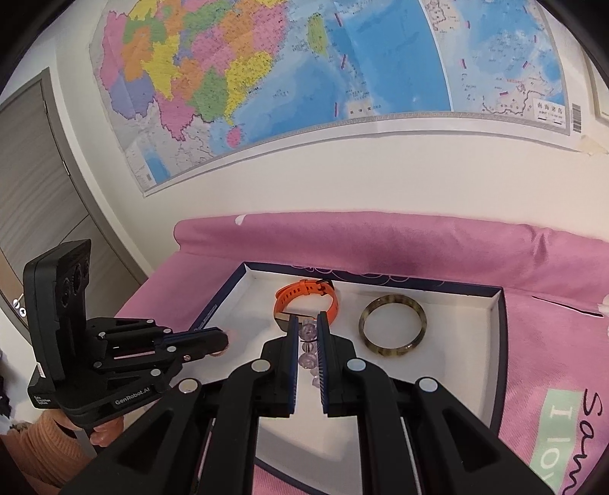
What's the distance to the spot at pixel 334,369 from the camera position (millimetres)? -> 74 mm
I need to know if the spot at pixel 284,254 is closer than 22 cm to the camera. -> No
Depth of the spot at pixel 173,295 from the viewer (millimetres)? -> 363 mm
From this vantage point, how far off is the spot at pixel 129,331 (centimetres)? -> 15.1 cm
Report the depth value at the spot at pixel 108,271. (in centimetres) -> 103.3 cm
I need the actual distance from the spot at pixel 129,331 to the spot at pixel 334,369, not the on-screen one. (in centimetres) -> 17.8 cm
